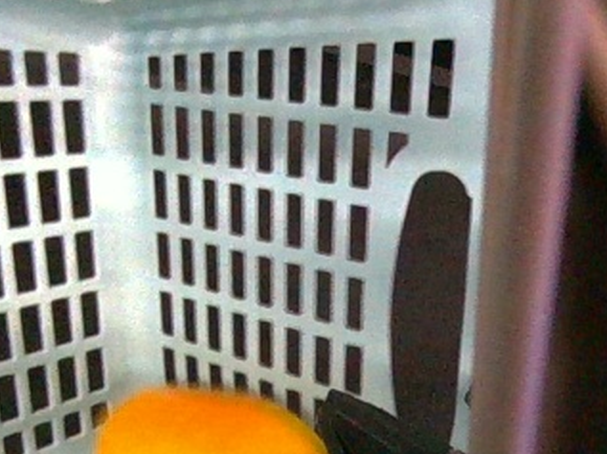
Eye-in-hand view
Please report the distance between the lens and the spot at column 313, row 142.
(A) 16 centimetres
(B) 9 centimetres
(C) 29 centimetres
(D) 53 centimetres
C
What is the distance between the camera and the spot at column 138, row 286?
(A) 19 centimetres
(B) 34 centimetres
B
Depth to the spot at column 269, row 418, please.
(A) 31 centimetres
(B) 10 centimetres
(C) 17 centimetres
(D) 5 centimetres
A
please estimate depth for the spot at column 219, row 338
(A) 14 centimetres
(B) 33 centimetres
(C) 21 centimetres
B
